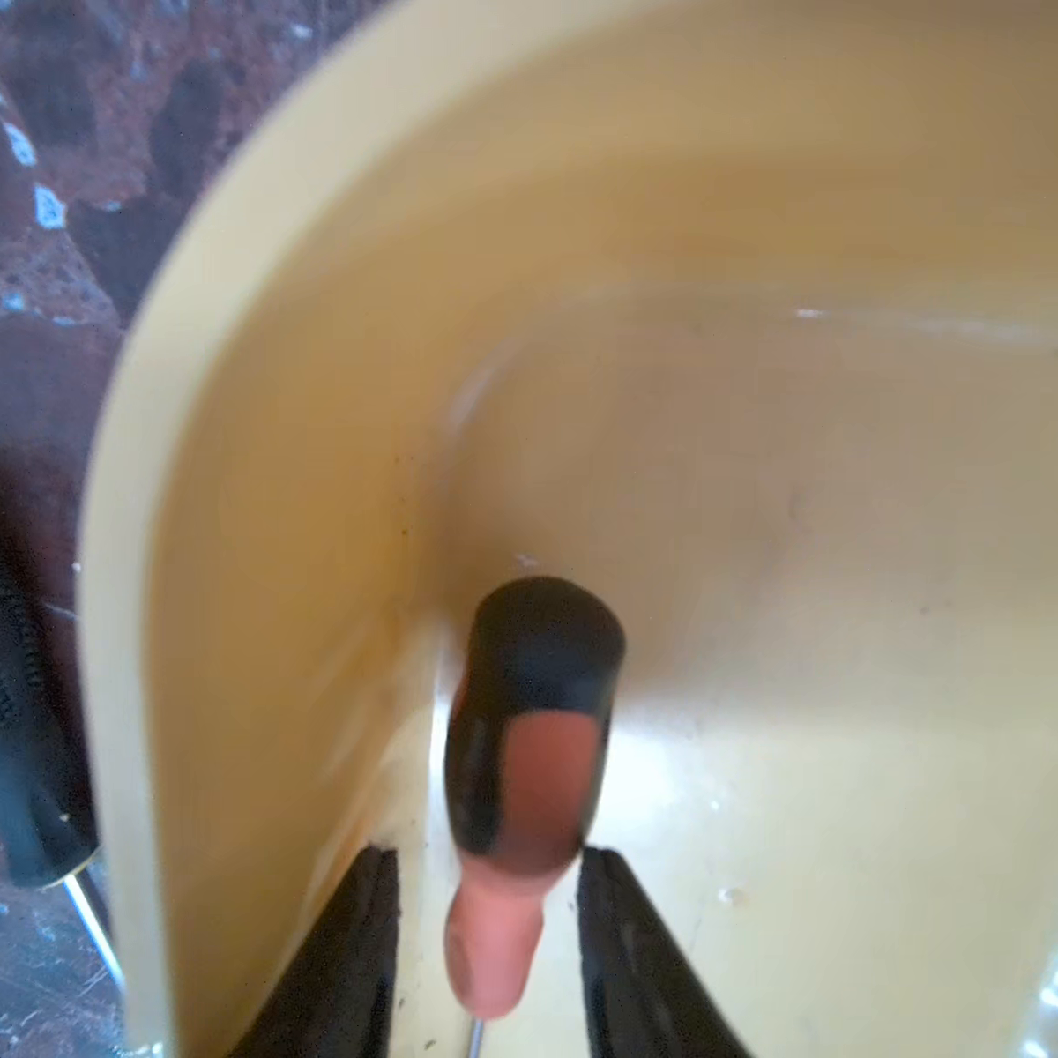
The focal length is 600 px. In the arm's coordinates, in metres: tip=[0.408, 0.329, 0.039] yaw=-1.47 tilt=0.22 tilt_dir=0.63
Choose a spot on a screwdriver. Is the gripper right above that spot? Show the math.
Screwdriver: at (529, 732)
Going straight down, the gripper lands at: (487, 871)
Error right in the picture ≈ 0.006 m
Error up in the picture ≈ 0.027 m
Picture right, in the arm's axes = (cos(yaw), sin(yaw)) = (cos(-1.47), sin(-1.47)) = (0.101, -0.995)
Picture up, in the arm's axes = (-sin(yaw), cos(yaw)) = (0.995, 0.101)
Move = error right × picture right + error up × picture up = 0.006 × (0.101, -0.995) + 0.027 × (0.995, 0.101) = (0.027, -0.003) m
Target = tip + move = (0.408, 0.329) + (0.027, -0.003) = (0.435, 0.326) m
Distance to move = √(0.027² + (-0.003)²) = 0.027 m
Lined up (within 0.02 m)? 0.027 ≥ 0.02, so no
